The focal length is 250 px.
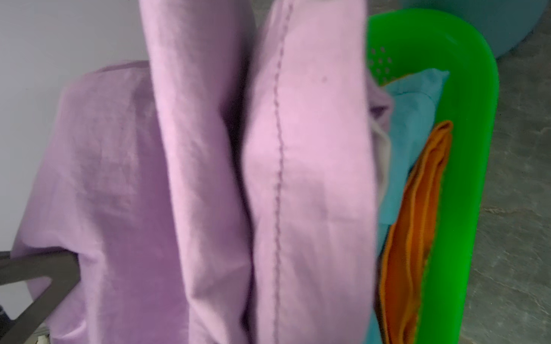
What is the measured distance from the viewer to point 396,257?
16.6cm

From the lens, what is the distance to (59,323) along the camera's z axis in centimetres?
12.8

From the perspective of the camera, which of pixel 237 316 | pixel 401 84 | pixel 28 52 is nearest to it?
pixel 237 316

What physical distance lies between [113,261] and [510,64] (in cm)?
32.8

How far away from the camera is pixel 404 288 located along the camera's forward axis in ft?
0.54

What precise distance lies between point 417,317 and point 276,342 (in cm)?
14.4

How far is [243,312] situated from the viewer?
66 millimetres

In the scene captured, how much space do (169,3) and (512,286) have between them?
0.29 meters

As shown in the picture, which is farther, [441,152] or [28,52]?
[28,52]

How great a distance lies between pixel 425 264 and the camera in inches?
6.50

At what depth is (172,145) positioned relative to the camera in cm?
6.2

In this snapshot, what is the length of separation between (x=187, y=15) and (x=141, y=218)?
90mm

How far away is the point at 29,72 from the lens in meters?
0.33

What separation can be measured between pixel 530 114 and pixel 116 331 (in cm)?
32.5

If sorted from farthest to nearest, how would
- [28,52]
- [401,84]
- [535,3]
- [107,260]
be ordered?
[28,52]
[535,3]
[401,84]
[107,260]

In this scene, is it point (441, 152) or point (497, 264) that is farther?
point (497, 264)

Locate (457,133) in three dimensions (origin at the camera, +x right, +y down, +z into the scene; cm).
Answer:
(11.2, -2.2, 17.2)

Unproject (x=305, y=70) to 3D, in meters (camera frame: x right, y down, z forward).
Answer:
(0.006, -0.020, 0.058)

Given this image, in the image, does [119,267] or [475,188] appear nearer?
[119,267]

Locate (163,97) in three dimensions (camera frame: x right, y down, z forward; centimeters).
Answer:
(-2.9, -1.8, 6.3)

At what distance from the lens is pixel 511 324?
0.688 ft

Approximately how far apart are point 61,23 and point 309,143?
1.487ft

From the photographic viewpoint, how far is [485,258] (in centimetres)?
22.5
